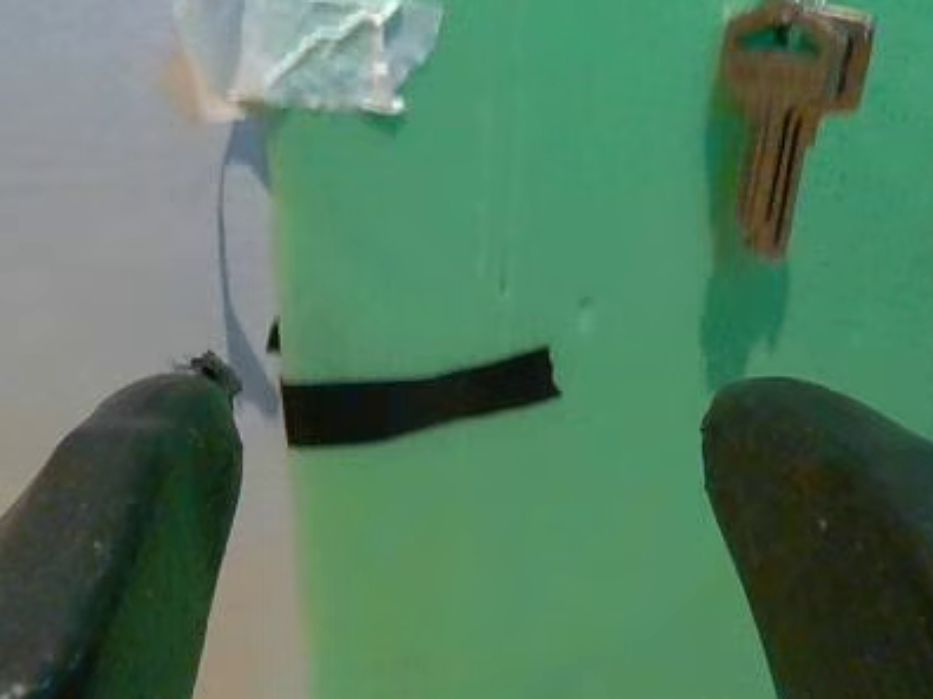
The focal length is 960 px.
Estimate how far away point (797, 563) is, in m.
0.082
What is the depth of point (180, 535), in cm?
7.9
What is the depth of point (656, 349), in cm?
22.1
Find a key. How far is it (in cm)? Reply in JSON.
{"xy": [781, 50], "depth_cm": 18.4}
